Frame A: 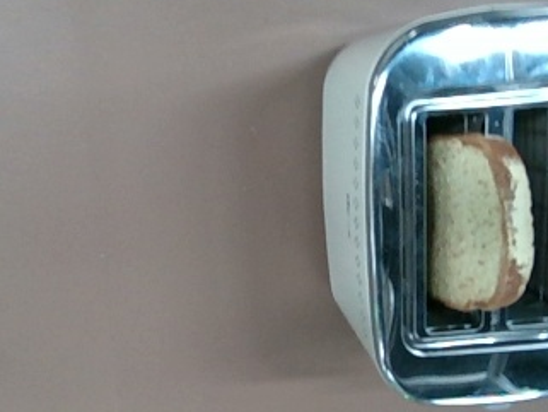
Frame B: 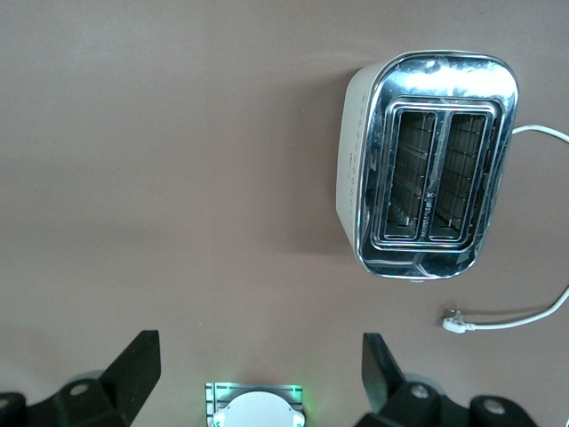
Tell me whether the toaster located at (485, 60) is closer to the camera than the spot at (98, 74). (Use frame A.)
Yes
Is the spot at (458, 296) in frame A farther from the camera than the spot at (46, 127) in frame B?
No
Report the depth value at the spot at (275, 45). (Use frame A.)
57.1 cm
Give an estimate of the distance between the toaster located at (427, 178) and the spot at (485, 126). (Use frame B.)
7.6 cm
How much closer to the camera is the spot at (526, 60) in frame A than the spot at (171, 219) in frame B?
16.1 cm
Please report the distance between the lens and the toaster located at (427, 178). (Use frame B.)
37.9 cm
